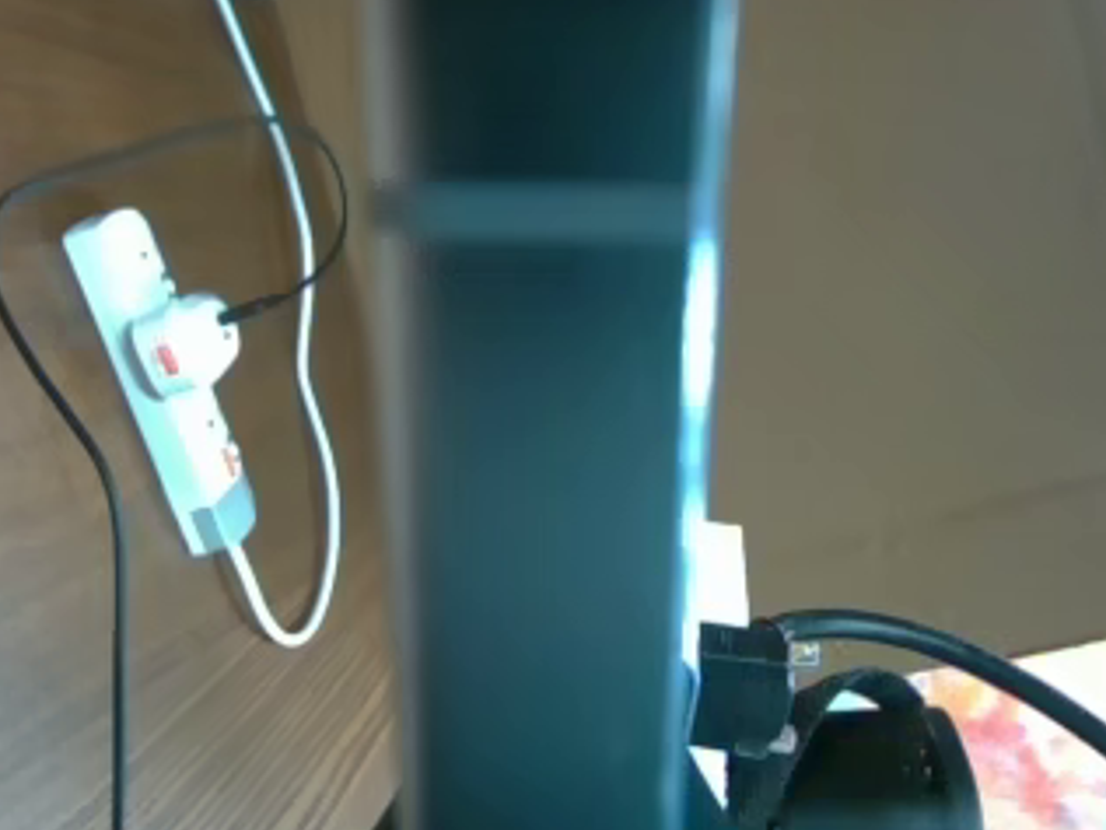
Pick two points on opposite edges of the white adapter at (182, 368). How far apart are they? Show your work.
True size ≈ 20.5 cm
Edges: (119, 211), (248, 533)
Size in pixels = √((248 - 119)² + (533 - 211)²) = 347 px
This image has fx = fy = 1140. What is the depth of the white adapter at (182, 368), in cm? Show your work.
Distance from the camera = focal length · true size / size in pixels = 1140 · 20.5 / 347 = 67.3 cm
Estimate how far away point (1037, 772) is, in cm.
237.2
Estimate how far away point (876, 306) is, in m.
0.967
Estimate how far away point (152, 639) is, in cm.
61.1
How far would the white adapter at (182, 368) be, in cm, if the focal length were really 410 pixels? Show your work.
Distance from the camera = focal length · true size / size in pixels = 410 · 20.5 / 347 = 24.2 cm
